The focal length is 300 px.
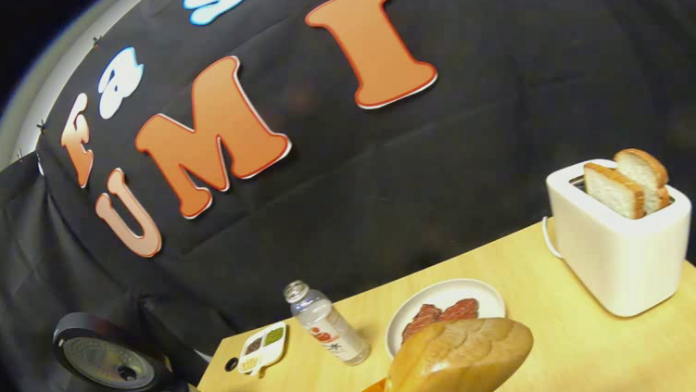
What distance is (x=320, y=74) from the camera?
21.78 inches

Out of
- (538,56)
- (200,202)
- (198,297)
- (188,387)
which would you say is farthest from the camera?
(198,297)

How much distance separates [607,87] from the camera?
425mm

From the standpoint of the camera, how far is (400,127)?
566 mm

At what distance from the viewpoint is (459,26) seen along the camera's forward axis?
470 mm

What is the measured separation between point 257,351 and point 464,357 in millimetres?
718

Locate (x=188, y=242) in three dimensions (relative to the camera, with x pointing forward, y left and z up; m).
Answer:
(0.739, 0.451, -0.121)

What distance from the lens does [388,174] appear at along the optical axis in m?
0.601

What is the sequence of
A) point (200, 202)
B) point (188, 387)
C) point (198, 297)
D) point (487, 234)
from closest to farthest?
point (188, 387)
point (487, 234)
point (200, 202)
point (198, 297)

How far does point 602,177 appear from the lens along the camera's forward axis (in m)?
0.248

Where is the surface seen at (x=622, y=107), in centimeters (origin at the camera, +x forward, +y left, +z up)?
(42.7, -57.9, 27.4)

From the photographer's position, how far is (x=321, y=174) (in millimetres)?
624

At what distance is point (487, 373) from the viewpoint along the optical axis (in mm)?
58

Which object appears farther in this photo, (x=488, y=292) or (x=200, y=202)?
(x=200, y=202)

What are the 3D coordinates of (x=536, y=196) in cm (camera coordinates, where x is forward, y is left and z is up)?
(55.1, -40.0, 1.5)

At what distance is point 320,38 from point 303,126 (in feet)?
0.704

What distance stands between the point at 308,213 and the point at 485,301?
16.60 inches

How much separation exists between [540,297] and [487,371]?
40.1cm

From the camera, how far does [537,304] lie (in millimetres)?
342

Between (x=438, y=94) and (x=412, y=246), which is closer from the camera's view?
(x=438, y=94)

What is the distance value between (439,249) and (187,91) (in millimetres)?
729

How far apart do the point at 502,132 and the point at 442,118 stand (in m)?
0.126

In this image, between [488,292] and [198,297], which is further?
[198,297]
